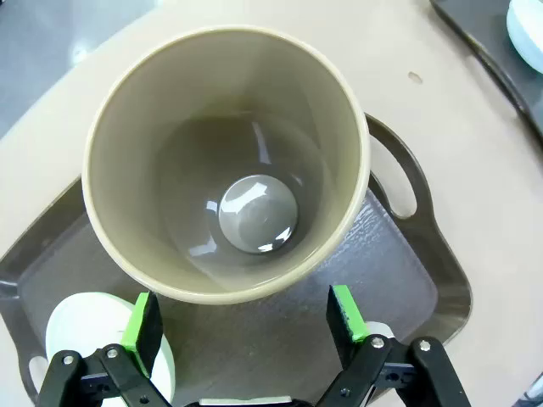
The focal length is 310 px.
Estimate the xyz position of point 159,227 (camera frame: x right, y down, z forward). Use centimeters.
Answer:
(-4.7, 0.8, 12.5)

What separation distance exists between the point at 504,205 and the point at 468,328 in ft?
0.400

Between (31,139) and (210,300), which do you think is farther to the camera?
(31,139)

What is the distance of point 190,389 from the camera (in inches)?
8.93

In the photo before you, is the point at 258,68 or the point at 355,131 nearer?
the point at 355,131

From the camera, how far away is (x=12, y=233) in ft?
0.848

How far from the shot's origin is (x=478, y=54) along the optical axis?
25.0cm

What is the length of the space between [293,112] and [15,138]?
0.353 meters

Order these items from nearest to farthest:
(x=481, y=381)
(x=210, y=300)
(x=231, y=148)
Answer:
(x=210, y=300) → (x=231, y=148) → (x=481, y=381)

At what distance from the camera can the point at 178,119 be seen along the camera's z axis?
125 mm

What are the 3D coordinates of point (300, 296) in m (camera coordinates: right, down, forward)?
(0.024, 0.069, 0.234)

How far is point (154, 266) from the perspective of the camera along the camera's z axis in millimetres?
91

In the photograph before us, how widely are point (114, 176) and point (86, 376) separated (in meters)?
0.070

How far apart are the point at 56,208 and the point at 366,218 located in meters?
0.270

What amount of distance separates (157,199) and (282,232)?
4.54 inches

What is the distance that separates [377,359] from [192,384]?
20.1 centimetres

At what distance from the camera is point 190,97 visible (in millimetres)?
117

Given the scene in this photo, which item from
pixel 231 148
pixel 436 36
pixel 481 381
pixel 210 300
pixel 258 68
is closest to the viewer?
pixel 210 300

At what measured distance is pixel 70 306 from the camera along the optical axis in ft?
0.619

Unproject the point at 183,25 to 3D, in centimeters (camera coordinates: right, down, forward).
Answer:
(-9.1, -19.5, 27.9)

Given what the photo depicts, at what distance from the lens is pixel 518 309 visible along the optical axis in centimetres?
22.3

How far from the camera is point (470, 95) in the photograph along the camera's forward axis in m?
0.253

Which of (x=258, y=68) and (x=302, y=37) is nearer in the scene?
(x=258, y=68)
